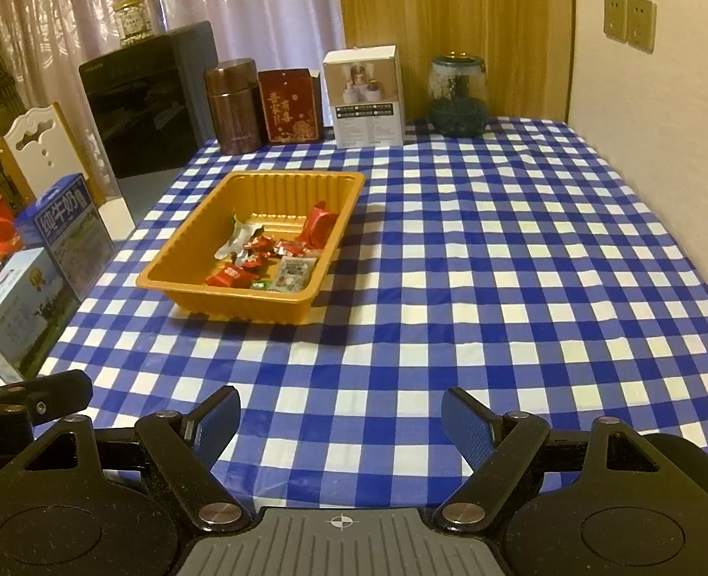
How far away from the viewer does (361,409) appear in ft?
1.17

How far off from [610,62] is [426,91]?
1.338ft

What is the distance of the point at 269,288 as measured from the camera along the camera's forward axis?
0.46 m

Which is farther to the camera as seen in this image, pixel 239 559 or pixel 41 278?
pixel 41 278

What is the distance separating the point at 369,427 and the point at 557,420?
0.548ft

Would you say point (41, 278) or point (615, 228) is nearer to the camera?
point (615, 228)

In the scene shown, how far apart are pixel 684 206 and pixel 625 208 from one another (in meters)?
0.11

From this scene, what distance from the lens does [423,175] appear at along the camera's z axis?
2.225 ft

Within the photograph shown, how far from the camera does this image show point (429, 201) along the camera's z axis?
0.61 meters

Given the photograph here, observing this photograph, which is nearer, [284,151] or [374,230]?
[374,230]

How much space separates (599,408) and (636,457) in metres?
0.31

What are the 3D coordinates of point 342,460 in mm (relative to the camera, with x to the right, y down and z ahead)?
(-8, 141, 319)

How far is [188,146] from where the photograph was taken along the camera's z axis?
101.2 cm

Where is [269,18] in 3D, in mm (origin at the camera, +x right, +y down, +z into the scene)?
(-341, -1117, 1431)

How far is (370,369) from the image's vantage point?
15.35 inches

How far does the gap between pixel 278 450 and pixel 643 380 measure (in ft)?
1.17

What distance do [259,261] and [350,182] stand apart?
171 millimetres

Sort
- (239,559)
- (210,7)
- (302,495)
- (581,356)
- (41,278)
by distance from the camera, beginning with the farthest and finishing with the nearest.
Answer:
(210,7) → (41,278) → (581,356) → (302,495) → (239,559)

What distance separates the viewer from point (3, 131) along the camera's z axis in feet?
5.00

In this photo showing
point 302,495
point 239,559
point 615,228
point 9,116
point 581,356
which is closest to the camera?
point 239,559

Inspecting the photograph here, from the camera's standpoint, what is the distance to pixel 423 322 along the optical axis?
1.402 ft

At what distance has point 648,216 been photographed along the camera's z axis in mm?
532

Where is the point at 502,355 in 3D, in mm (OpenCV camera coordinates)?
(145, 66, 383)
